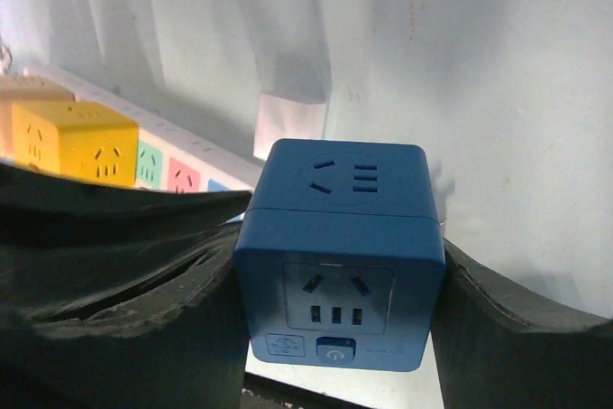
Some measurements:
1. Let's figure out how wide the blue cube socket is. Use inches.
~2.2 inches.
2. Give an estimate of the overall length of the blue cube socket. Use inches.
~3.1 inches.
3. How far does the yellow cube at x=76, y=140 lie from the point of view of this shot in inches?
~10.2 inches.
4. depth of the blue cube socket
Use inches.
~4.1 inches.
